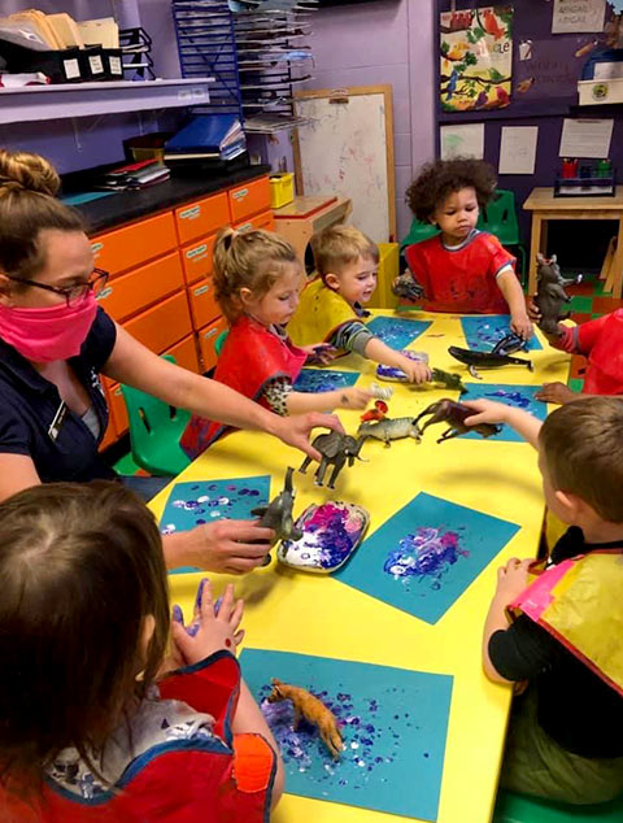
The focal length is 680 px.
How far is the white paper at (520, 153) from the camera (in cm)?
446.9
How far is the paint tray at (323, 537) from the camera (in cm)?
115.2
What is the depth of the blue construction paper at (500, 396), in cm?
162.8
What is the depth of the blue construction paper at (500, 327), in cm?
206.2
